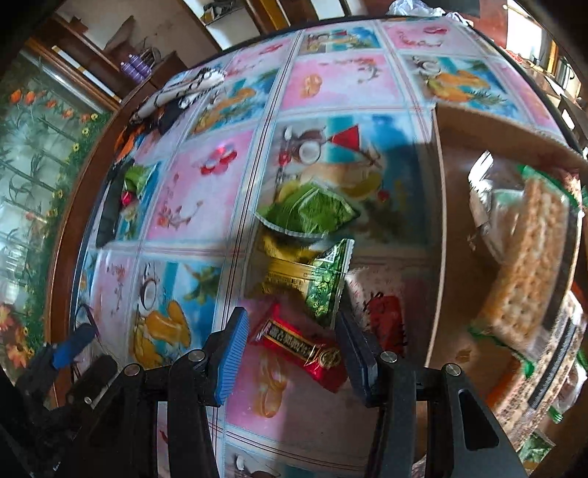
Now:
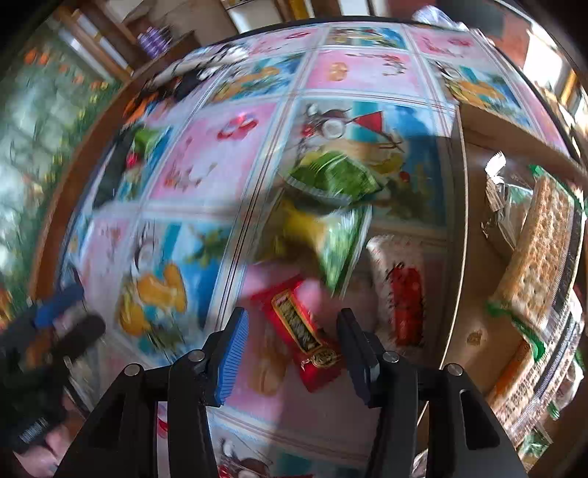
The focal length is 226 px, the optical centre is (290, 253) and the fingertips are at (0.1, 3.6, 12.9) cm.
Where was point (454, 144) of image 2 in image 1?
[434, 151]
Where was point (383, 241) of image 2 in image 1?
[360, 273]
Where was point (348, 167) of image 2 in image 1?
[322, 199]
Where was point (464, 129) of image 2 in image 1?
[442, 133]
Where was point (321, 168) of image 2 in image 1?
[294, 206]
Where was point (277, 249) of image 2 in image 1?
[264, 285]
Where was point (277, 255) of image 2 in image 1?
[265, 291]
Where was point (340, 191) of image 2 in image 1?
[316, 227]
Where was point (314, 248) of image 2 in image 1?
[298, 285]
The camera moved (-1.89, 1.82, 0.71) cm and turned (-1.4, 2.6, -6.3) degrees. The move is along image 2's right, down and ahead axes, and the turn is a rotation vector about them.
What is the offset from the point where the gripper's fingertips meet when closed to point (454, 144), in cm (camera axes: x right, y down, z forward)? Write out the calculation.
In image 1: (434, 151)
Lens distortion: too large to triangulate
Estimated depth ≈ 12.0 cm
Right of the camera ≈ 12.2 cm
Down from the camera ≈ -8.1 cm
From the fingertips = (right, down, depth) - fingertips = (12.2, -8.1, 12.0) - (0.1, 3.6, 12.9) = (12.1, -11.7, -0.9) cm
If I closed now, would that point be between the fingertips? no
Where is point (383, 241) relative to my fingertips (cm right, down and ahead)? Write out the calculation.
In image 1: (360, 273)
Lens distortion: too large to triangulate
Estimated depth ≈ 11.9 cm
Right of the camera ≈ 5.2 cm
Down from the camera ≈ -0.7 cm
From the fingertips = (right, down, depth) - fingertips = (5.2, -0.7, 11.9) - (0.1, 3.6, 12.9) = (5.1, -4.3, -1.0) cm
If I closed now, would that point be between the fingertips? no
